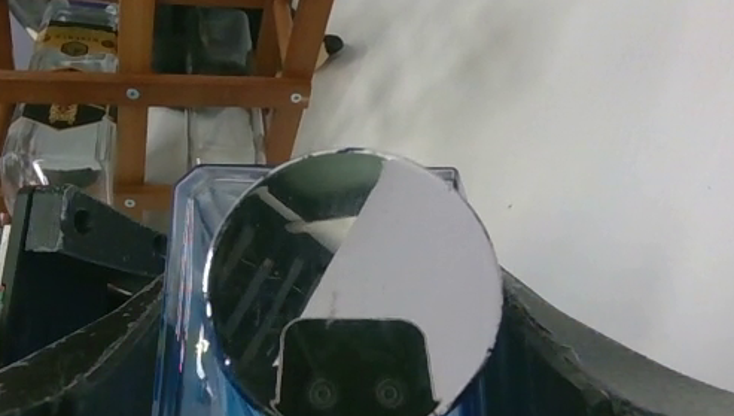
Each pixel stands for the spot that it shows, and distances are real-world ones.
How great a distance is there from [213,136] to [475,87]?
0.638ft

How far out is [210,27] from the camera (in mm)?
527

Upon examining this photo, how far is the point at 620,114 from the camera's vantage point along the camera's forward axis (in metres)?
0.40

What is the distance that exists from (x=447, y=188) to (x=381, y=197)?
0.01m

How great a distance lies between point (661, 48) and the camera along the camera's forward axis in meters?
0.40

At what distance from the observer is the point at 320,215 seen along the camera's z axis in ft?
0.32

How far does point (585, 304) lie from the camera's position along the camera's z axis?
1.139 feet

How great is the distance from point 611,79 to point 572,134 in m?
0.04

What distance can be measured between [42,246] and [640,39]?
0.37 m

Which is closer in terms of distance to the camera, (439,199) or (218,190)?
(439,199)

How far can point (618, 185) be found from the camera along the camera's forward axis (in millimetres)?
371

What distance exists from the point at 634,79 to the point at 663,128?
1.71 inches

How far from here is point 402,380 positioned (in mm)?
87

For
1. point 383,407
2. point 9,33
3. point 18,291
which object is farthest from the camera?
point 9,33

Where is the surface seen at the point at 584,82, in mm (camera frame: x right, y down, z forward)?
(140, -81, 419)

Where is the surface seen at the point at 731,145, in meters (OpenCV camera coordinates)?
(0.195, -0.034, 0.349)

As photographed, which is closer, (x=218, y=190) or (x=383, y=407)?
(x=383, y=407)

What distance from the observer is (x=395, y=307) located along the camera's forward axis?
0.09 meters

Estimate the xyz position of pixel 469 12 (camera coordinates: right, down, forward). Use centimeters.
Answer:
(8.1, -15.5, 51.0)

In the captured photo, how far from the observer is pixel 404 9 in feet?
1.83

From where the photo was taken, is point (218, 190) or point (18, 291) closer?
point (218, 190)

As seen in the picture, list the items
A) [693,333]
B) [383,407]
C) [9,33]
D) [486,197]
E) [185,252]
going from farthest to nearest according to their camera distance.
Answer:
[9,33] > [486,197] > [693,333] > [185,252] > [383,407]
